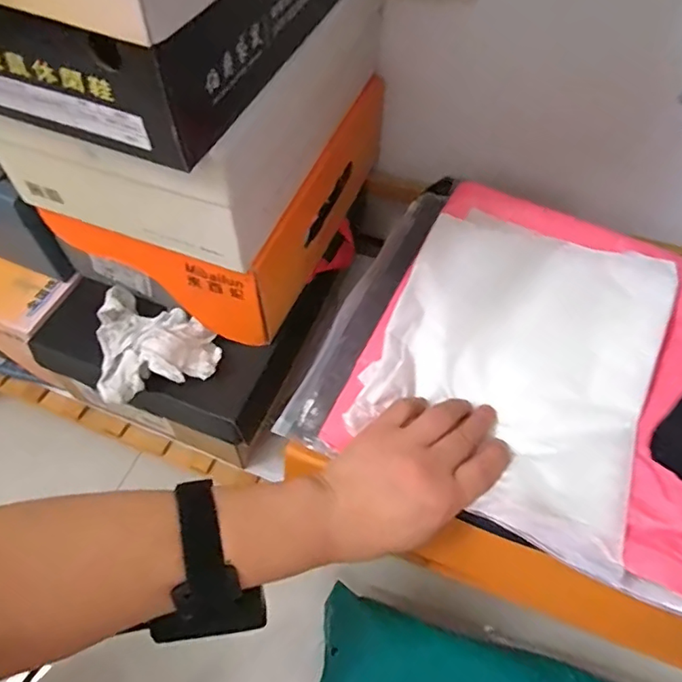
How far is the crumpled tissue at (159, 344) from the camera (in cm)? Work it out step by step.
Edge pixels: (100, 349), (221, 349)
Actual span ≈ 10.6 cm
Span in pixels = 221 − 100 = 121 px
Focal length ≈ 530 px
Depth = focal length × actual span ÷ span in pixels = 530 × 10.6 ÷ 121 = 46.4 cm
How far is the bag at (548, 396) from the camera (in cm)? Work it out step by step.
Edge pixels: (637, 252), (555, 551)
Actual span ≈ 24.0 cm
Span in pixels = √((637 − 555)² + (551 − 252)²) = 310 px
Depth = focal length × actual span ÷ span in pixels = 530 × 24.0 ÷ 310 = 41.0 cm
